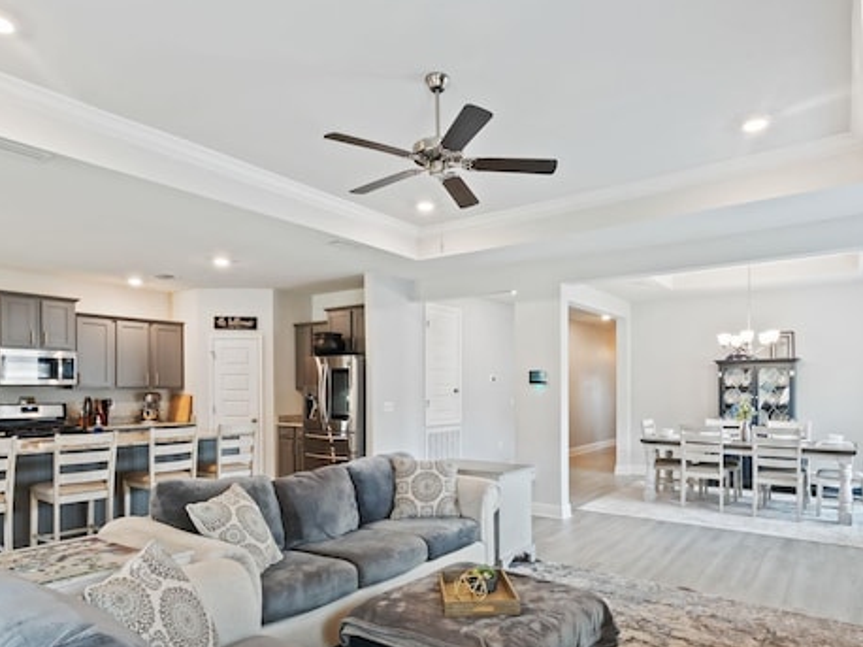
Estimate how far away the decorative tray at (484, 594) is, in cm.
239.5
